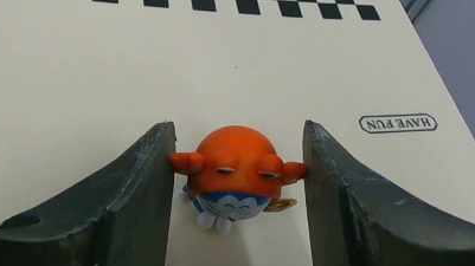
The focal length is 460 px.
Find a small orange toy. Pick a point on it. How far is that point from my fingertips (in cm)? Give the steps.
Where the fingertips would meet: at (238, 134), depth: about 14.9 cm
Small orange toy: at (236, 172), depth: about 13.2 cm
Forward = object depth - fingertip depth = 13.2 - 14.9 = -1.7 cm
Right of the fingertips: about -0.1 cm
Down from the fingertips: about 0.8 cm
Total distance = sqrt(forward^2 + right^2 + down^2) = sqrt((-1.7)^2 + (-0.1)^2 + 0.8^2) = 1.9 cm
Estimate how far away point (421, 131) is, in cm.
22.1
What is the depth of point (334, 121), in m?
0.21
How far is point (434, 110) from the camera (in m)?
0.23
